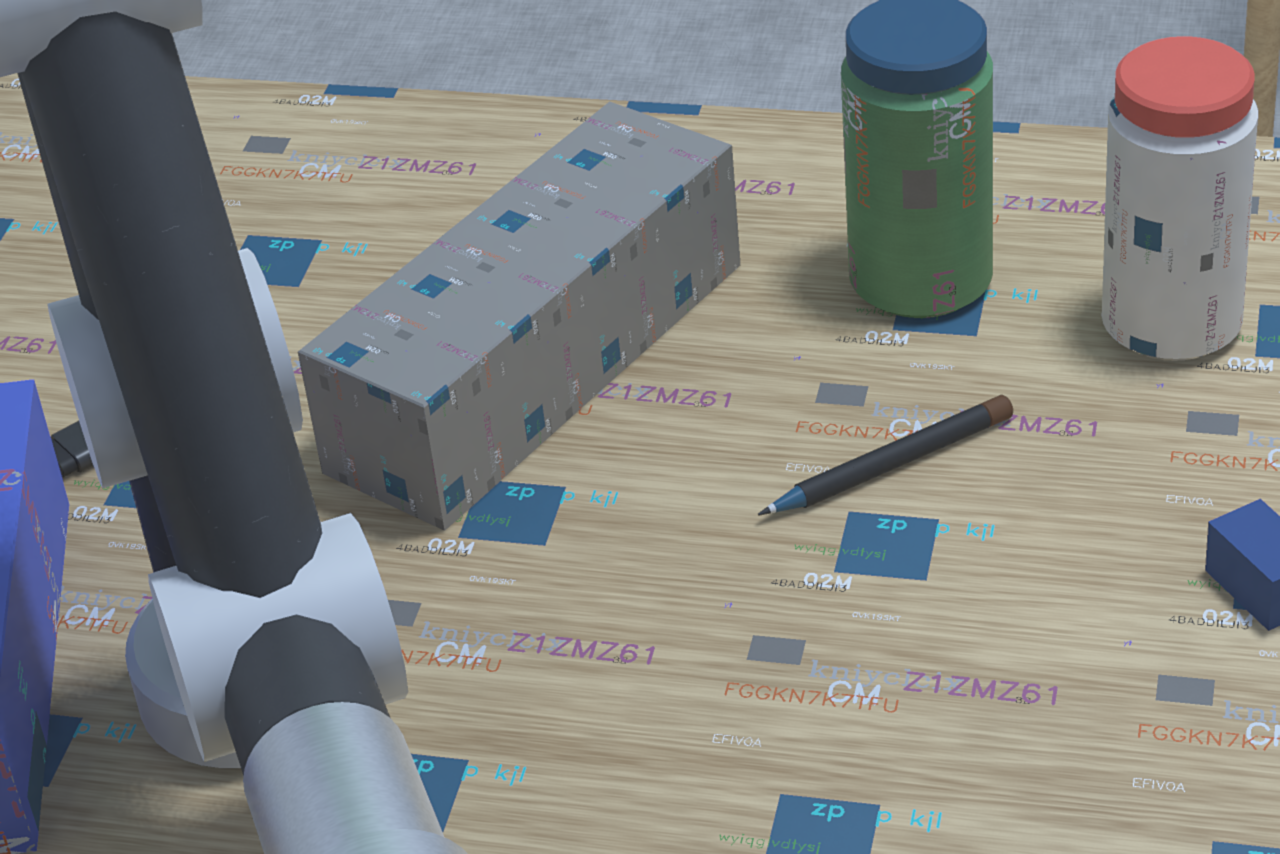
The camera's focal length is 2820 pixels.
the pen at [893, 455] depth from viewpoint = 46.2 inches.
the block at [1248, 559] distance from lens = 42.7 inches.
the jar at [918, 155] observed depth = 46.9 inches.
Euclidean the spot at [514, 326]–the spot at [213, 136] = 12.4 inches.
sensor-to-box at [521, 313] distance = 46.0 inches.
